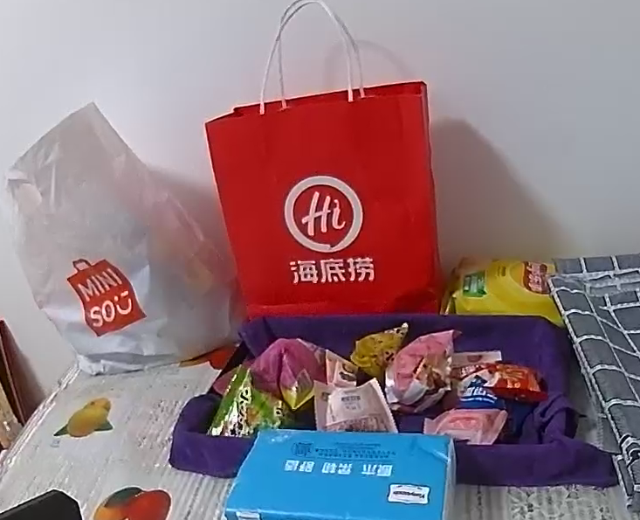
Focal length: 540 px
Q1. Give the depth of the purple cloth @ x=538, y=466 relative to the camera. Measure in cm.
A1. ~36 cm.

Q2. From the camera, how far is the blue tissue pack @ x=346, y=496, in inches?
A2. ~13 in.

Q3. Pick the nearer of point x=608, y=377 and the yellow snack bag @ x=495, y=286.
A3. Point x=608, y=377.

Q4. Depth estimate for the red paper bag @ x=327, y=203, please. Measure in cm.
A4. ~56 cm.

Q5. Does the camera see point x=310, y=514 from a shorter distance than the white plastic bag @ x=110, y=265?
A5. Yes.

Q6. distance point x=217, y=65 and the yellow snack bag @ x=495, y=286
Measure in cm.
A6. ~44 cm.

